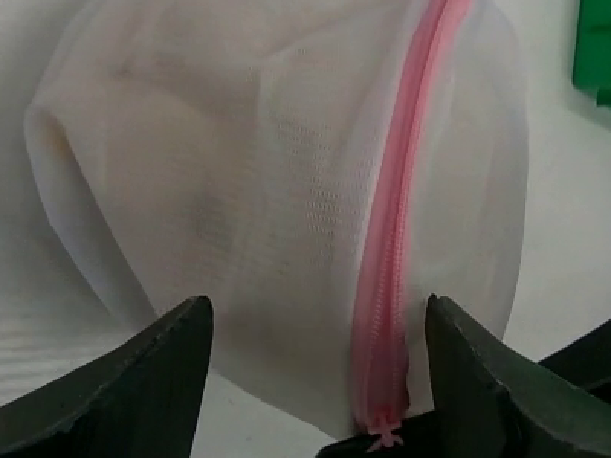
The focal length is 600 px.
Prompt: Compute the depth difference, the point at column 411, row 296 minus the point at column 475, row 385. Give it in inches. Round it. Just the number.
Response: 2

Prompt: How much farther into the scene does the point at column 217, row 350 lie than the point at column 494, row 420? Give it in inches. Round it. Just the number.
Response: 3

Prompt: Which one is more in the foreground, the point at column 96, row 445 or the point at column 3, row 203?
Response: point at column 96, row 445

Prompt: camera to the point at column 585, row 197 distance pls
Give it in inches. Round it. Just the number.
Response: 21

